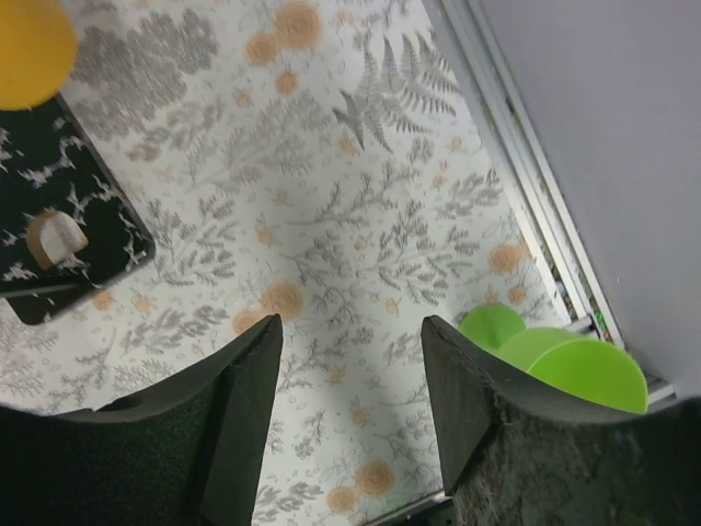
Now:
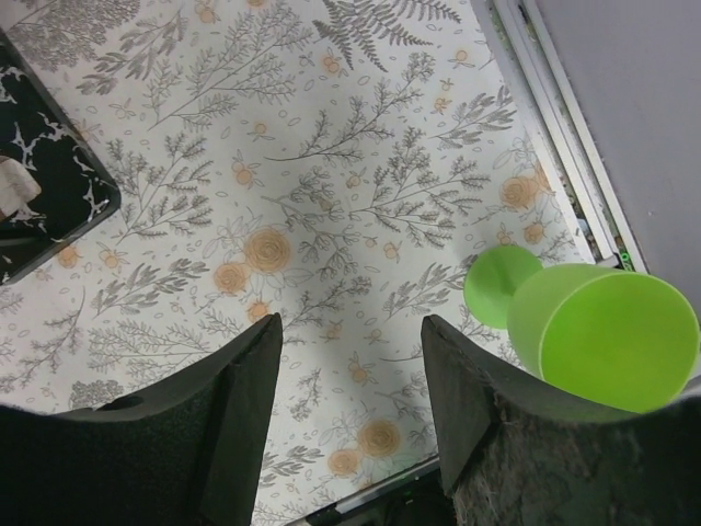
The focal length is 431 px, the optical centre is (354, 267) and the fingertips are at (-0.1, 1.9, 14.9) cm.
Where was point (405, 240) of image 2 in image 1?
[404, 297]
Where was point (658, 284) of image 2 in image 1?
[616, 349]
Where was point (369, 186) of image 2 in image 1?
[374, 249]
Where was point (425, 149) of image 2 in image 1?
[424, 219]
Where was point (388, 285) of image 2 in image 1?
[388, 336]
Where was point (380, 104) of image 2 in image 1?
[387, 180]
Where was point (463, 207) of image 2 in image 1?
[456, 270]
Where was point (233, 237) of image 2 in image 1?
[253, 288]
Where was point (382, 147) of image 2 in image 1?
[387, 216]
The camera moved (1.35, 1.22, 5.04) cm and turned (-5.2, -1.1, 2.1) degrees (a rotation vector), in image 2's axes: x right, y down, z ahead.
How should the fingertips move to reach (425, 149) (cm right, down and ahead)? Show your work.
Match in image 1: (424, 219)
Lens distortion: small
Corrected for the turn = (424, 219) rotated by (5.2, 1.1, -2.1) degrees = (431, 176)
Disparity in y = 176 - 149 = 27 px
Pixels from centre = 176 - 267 = -91 px
Depth = (focal length · move down - pixels from centre · move ahead) / disparity = (431 · 1.22 - (-91) · 5.04) / 27 = (525.82 - (-458.64)) / 27 = 984.46 / 27 = 36.5 cm
Right of the camera = (x - centre x) · depth / focal length = (425 - 354) · 36.5 / 431 = 6.0 cm
Down from the camera = (y - centre y) · depth / focal length = (149 - 267) · 36.5 / 431 = -10.0 cm
Offset = (right, down, depth) - fingertips = (6.0, -10.0, 36.5) - (-0.1, 1.9, 14.9) = (6.1, -11.9, 21.6) cm
Between the fingers? no
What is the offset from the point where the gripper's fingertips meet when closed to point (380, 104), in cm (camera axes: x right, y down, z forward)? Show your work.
Match in image 1: (387, 180)
Lens distortion: small
Corrected for the turn = (387, 180) rotated by (5.2, 1.1, -2.1) degrees = (392, 137)
Disparity in y = 137 - 104 = 33 px
Pixels from centre = 137 - 267 = -130 px
Depth = (focal length · move down - pixels from centre · move ahead) / disparity = (431 · 1.22 - (-130) · 5.04) / 33 = (525.82 - (-655.2)) / 33 = 1181.02 / 33 = 35.8 cm
Right of the camera ≈ 2.2 cm
Down from the camera ≈ -13.7 cm
Offset = (right, down, depth) - fingertips = (2.2, -13.7, 35.8) - (-0.1, 1.9, 14.9) = (2.3, -15.6, 20.9) cm
Between the fingers? no
